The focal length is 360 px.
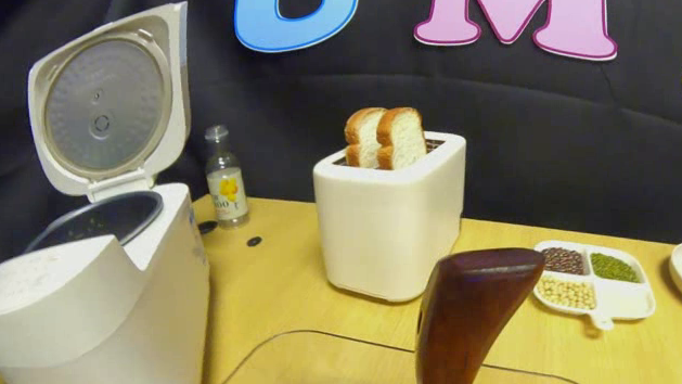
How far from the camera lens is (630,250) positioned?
0.368 metres

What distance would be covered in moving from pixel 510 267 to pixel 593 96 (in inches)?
22.78

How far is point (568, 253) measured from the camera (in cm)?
37.4

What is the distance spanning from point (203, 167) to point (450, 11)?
0.674 metres

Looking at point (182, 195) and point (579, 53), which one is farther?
point (579, 53)

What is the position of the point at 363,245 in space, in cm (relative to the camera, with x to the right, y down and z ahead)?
(2.2, 6.1, 34.4)

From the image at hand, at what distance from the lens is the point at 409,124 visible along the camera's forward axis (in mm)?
370

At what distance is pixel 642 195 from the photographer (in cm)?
46.6

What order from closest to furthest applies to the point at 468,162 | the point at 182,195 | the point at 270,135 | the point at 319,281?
the point at 182,195, the point at 319,281, the point at 468,162, the point at 270,135

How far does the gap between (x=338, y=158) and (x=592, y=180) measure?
46.4 cm

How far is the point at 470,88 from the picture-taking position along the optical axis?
54.9cm

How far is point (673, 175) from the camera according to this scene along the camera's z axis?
0.423 m

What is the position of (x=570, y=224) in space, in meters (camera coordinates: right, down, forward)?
(0.428, 0.058, 0.546)

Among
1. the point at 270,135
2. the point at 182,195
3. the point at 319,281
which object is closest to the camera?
the point at 182,195

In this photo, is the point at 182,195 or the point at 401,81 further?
the point at 401,81

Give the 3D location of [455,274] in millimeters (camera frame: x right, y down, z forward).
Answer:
(27, 22, 77)

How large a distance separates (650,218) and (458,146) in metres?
0.458

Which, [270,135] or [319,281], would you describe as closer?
[319,281]

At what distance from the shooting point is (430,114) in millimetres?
595

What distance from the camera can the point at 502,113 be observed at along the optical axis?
1.773 feet

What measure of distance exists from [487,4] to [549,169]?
1.186 ft

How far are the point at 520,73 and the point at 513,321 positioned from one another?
45.8 cm

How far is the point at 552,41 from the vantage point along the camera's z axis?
459 mm
